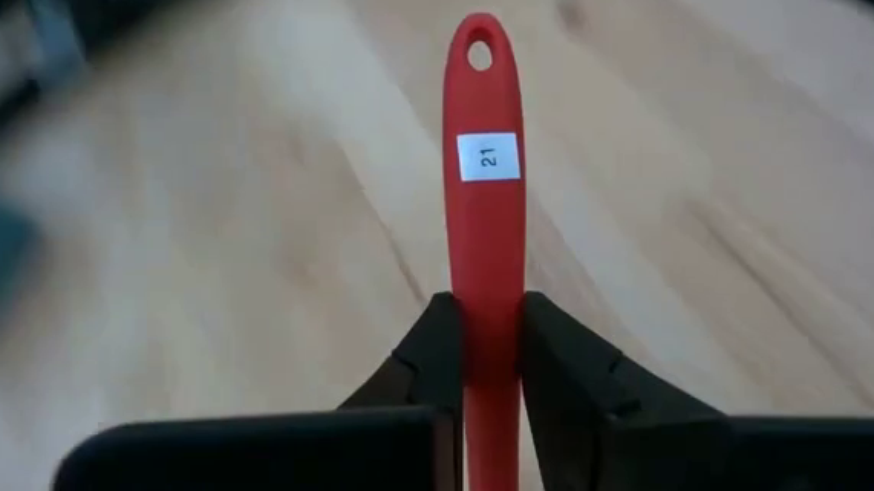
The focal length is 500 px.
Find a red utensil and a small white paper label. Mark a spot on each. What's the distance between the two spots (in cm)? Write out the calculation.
Red utensil: at (482, 205), depth ≈ 10.3 cm
Small white paper label: at (487, 156), depth ≈ 10.4 cm
Difference across the image ≈ 1.0 cm
Depth difference = 10.4 − 10.3 = 0.1 cm
Distance = √(difference across the image² + depth difference²) = √(1.0² + 0.1²) = 1.0 cm
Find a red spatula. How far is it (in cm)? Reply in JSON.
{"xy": [482, 236], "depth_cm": 10.3}
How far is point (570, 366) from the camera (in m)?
0.071
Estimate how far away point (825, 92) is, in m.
0.201
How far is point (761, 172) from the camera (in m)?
0.198
